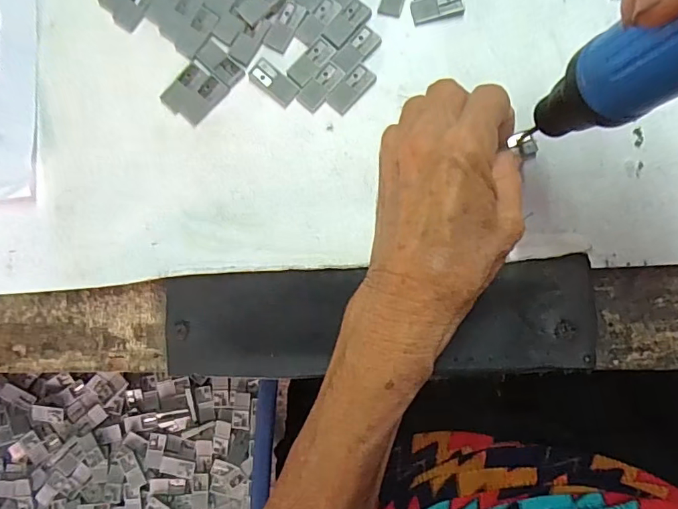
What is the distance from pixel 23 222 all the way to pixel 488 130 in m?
0.24

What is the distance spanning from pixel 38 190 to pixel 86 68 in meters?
0.07

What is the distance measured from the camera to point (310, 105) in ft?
0.88

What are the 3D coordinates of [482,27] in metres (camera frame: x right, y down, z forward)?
(0.079, -0.125, 0.271)

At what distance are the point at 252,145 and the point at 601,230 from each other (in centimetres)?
19.0

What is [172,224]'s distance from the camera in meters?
0.26

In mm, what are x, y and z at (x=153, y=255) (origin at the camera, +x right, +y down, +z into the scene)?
(-97, 1, 257)

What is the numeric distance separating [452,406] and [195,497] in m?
0.23

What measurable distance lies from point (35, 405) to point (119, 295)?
0.23m

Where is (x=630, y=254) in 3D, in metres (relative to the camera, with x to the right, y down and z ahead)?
(0.147, 0.000, 0.249)

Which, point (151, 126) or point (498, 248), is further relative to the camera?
point (151, 126)

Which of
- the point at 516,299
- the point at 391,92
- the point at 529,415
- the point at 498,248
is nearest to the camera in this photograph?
the point at 498,248

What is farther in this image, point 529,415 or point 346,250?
point 529,415

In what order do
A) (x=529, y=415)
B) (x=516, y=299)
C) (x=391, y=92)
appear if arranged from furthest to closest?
(x=529, y=415)
(x=391, y=92)
(x=516, y=299)

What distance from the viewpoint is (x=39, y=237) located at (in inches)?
10.50

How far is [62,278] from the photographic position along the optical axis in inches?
10.34

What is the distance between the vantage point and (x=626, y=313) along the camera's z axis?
0.25 m

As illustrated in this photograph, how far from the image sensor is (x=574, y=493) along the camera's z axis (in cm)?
27.0

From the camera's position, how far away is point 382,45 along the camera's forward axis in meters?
0.27

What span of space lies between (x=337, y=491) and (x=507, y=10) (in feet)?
0.85

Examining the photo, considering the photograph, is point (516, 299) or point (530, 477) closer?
point (516, 299)

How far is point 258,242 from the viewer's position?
0.26 meters

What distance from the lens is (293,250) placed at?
0.829 ft
